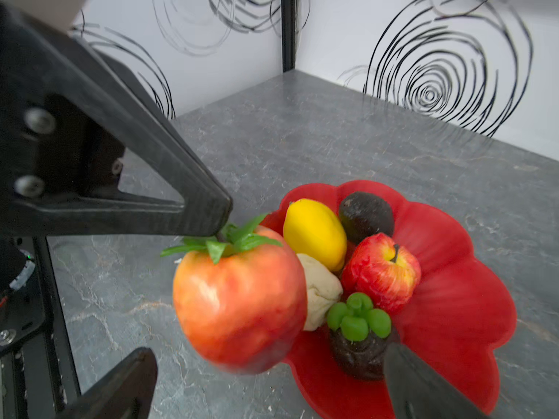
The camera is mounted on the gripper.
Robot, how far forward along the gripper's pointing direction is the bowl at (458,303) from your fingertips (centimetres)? 12.0 centimetres
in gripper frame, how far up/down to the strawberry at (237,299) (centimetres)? Up: 2.3 centimetres
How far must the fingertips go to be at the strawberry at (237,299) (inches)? 1.0 inches
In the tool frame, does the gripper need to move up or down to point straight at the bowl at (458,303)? Down
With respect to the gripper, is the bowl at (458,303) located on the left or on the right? Right
